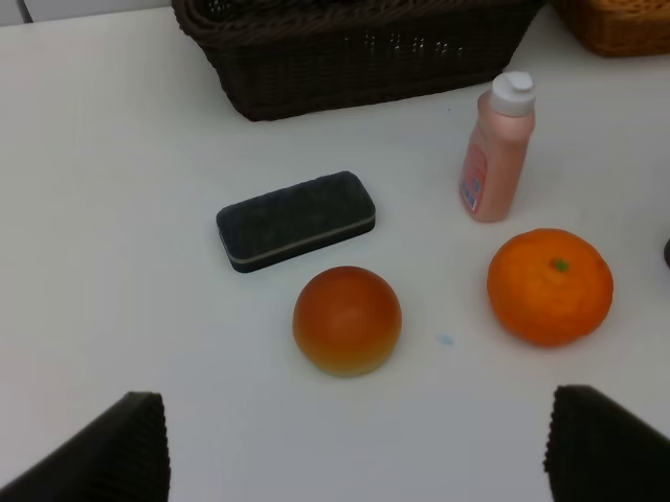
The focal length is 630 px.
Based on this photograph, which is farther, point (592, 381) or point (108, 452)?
point (592, 381)

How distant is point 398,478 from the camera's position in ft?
1.08

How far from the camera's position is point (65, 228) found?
1.423 feet

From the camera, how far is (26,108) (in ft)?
1.69

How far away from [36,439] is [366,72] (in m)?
0.33

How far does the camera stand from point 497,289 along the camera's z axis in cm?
36.8

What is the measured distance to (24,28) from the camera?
586 millimetres

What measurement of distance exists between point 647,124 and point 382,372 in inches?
12.55

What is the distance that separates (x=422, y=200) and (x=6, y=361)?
28.5 centimetres

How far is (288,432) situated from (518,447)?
124mm

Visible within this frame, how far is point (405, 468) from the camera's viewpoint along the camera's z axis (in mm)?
334

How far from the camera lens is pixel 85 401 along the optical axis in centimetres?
35.5

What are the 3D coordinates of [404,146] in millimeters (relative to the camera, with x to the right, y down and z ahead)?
(50, -84, 493)

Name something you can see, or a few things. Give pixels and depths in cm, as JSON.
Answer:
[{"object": "eraser", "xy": [295, 220], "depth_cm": 41.9}, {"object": "dark basket", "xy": [356, 62], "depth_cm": 47.2}, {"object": "peach fruit", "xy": [345, 318], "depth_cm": 33.8}]

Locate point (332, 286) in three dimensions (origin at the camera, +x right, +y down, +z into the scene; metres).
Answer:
(-0.005, 0.017, 0.350)

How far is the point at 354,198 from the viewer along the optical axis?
1.419 ft

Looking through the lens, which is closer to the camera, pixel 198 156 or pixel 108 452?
pixel 108 452

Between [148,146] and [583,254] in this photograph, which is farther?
[148,146]
